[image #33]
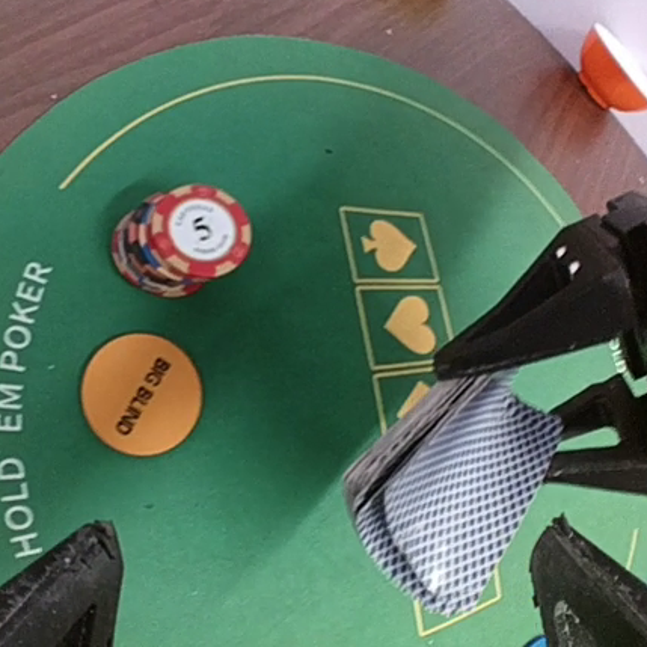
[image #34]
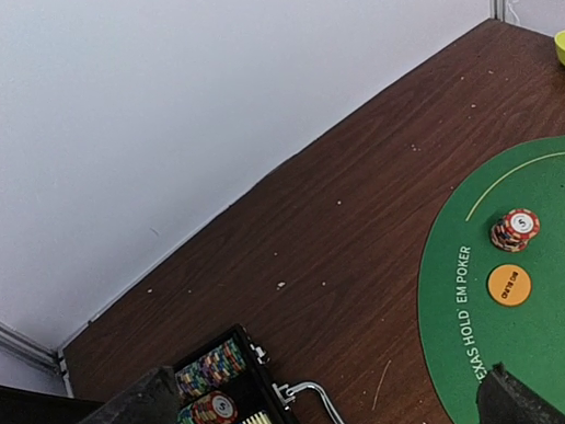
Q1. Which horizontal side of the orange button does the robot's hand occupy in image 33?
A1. right

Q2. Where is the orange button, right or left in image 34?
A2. right

